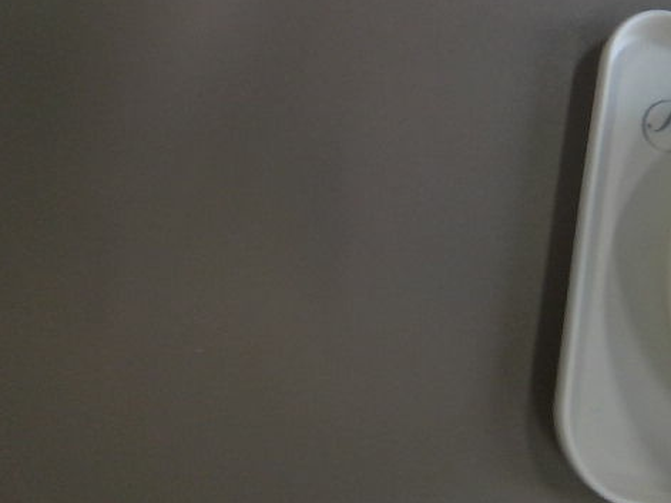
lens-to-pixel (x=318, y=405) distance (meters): 0.268
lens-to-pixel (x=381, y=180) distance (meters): 0.283
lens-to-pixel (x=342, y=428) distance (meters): 0.269
